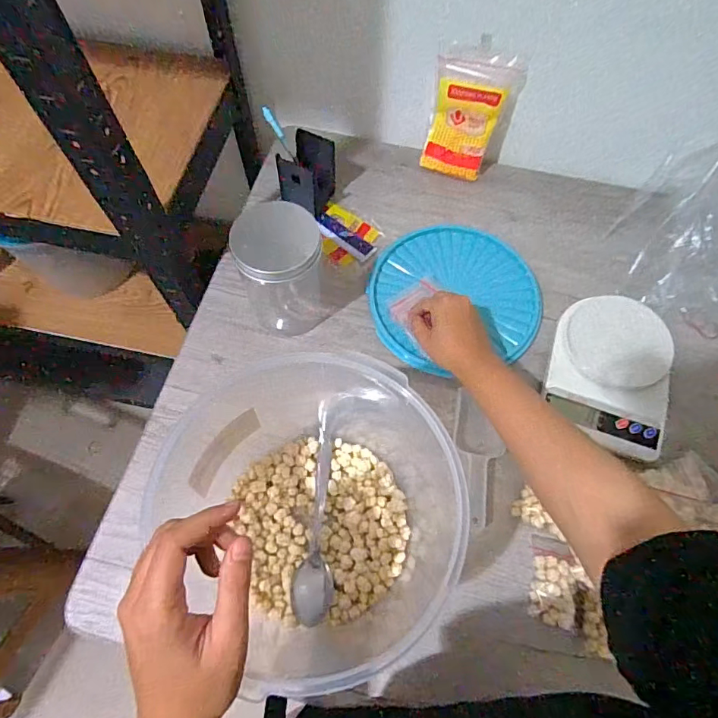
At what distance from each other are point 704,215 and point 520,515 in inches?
16.69

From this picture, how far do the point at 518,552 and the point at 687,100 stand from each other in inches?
22.42

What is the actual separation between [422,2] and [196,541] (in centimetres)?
62.0

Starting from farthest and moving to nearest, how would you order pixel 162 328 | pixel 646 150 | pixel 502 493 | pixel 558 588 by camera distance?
pixel 162 328 > pixel 646 150 > pixel 502 493 > pixel 558 588

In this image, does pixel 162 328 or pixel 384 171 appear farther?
pixel 162 328

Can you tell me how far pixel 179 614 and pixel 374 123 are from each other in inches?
26.26

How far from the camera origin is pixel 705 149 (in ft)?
1.924

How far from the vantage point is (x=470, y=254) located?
2.005ft

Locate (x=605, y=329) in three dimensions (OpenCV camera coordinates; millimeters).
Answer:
(283, -34, 542)

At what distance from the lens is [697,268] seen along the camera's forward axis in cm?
57.9

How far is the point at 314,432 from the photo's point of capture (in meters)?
0.503

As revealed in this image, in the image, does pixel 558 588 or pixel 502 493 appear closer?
pixel 558 588

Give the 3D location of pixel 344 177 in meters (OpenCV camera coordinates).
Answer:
(-0.020, -0.265, 0.688)

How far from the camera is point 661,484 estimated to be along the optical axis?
1.541 ft

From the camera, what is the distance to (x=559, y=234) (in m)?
0.639

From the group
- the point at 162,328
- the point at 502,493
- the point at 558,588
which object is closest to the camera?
the point at 558,588

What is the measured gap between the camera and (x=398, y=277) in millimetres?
597

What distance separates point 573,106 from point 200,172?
50.1 centimetres

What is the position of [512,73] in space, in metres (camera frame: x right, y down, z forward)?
(0.190, -0.353, 0.582)

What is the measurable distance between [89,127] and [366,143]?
41.4 centimetres

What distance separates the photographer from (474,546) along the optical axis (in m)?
0.472

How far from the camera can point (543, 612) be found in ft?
1.425

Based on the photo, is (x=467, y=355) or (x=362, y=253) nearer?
(x=467, y=355)
